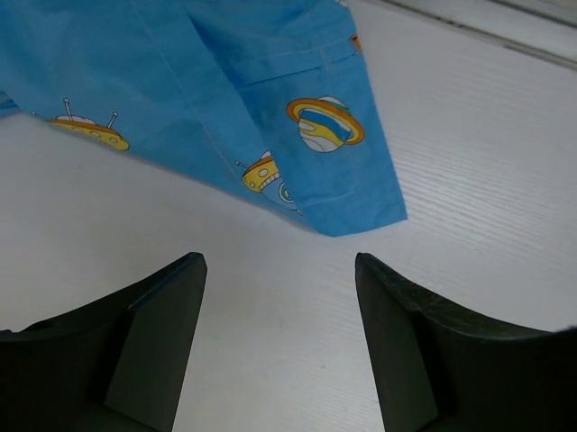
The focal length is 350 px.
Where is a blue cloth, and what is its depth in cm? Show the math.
Location: (235, 94)
Edges: (38, 117), (378, 117)
Size in the image = 378 - 38 = 340 px
Physical size ~ 21.8 cm
Depth = focal length * physical size / size in the image = 350 * 21.8 / 340 = 22.4 cm
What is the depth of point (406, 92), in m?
0.244
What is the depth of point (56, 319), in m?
0.080
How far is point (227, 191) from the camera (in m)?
0.254
